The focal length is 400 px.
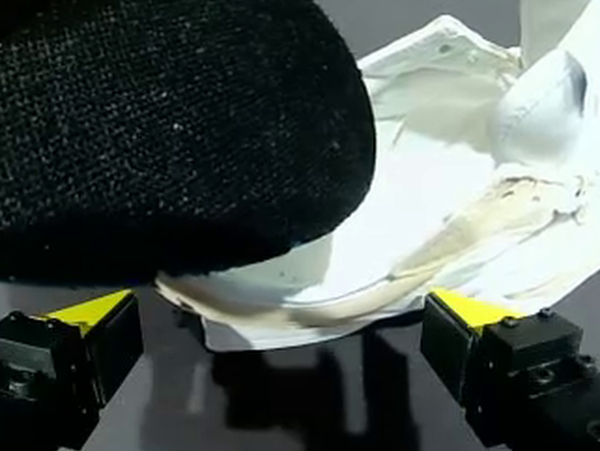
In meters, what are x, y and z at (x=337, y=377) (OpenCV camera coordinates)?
(0.019, 0.076, 0.189)

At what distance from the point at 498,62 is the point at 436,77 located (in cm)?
2.5

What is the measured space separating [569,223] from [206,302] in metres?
0.139

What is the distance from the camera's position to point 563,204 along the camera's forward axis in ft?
0.361

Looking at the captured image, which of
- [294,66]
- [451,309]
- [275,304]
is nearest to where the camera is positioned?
[294,66]

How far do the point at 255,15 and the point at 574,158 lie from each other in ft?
0.321

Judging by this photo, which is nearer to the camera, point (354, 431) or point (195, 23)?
point (195, 23)

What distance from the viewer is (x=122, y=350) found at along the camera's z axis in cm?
10.1

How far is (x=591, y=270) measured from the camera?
156 millimetres

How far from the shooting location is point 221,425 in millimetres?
182

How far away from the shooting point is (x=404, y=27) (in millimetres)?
262

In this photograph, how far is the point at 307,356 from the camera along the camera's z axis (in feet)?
0.633

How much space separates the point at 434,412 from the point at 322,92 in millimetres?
170

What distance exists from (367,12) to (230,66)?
0.256m

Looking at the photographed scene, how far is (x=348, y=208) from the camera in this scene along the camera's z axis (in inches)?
3.23

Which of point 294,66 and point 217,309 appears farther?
point 217,309

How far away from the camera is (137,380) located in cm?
19.1

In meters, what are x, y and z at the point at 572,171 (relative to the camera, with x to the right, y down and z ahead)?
(0.085, -0.013, 0.101)

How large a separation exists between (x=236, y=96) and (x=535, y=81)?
0.063m

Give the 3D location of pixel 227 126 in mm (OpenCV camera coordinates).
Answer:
(-11, -15, 59)

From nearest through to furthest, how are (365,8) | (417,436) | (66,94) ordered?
(66,94) < (417,436) < (365,8)

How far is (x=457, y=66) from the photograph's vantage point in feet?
0.415
